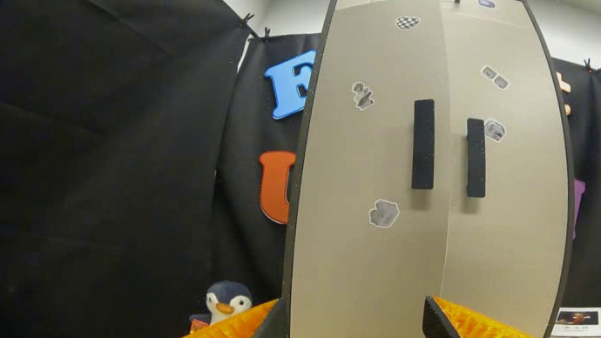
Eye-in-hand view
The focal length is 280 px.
At which pixel can you see the cabinet, and how far away, in inches?
Answer:
(430, 176), 13.3 in
Point to a handle.
Answer:
(423, 143)
Report the depth value at point (305, 200). I need it in inches.
Answer:
Around 17.5 in.
How long would a straight line from point (386, 226) to point (457, 12) be? I need it in inches.
Answer:
Around 21.4 in.
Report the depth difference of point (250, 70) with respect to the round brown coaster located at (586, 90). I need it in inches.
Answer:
This photo doesn't show any round brown coaster.
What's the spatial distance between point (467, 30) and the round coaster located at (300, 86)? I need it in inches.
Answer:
I can't answer that: there isn't a round coaster in the photo.
Is the camera closer to the toy penguin than to point (289, 24)?
Answer:
Yep.
